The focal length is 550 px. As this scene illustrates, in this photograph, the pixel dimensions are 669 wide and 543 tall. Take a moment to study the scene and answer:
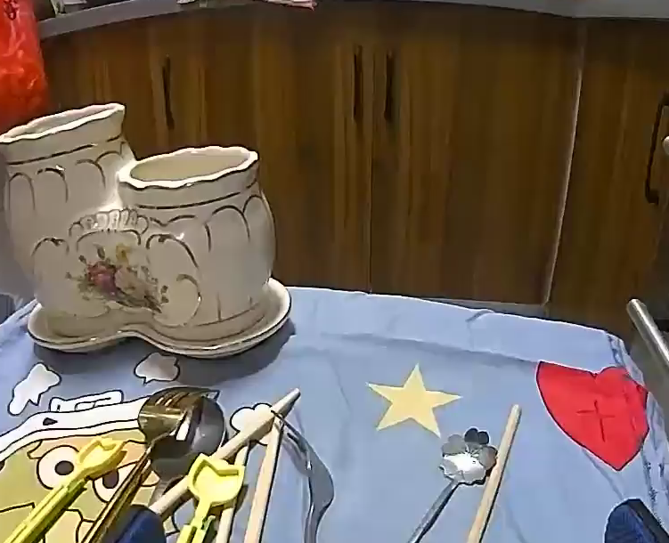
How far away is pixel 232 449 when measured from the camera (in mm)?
253

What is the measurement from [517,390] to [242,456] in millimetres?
155

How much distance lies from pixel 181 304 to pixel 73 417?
0.303ft

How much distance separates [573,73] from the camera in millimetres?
974

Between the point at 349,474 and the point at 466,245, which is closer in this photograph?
the point at 349,474

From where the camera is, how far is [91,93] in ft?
3.677

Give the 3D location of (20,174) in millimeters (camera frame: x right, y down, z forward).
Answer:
(-182, -62, 279)

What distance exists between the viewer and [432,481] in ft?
0.781

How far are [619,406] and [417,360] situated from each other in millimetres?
123

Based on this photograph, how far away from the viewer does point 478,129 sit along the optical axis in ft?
3.480

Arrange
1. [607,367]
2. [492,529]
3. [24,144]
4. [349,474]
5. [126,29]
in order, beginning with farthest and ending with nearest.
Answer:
[126,29], [607,367], [24,144], [349,474], [492,529]

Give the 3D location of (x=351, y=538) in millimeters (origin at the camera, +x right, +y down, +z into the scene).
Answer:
(6, 111, 210)

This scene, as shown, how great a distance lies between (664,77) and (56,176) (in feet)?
2.256

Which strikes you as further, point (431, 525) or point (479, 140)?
point (479, 140)

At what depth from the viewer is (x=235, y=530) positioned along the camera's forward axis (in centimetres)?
21.5

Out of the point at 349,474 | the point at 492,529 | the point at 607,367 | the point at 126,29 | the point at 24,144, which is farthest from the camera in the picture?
the point at 126,29

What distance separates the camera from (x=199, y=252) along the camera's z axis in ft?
0.935

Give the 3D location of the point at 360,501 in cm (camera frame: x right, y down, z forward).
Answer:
(1.1, 10.2, 22.8)

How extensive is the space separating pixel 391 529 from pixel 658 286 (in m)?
0.562

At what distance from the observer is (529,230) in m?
1.140

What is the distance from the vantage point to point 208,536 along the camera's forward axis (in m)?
0.210

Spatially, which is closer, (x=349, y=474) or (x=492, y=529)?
(x=492, y=529)

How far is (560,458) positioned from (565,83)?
950mm
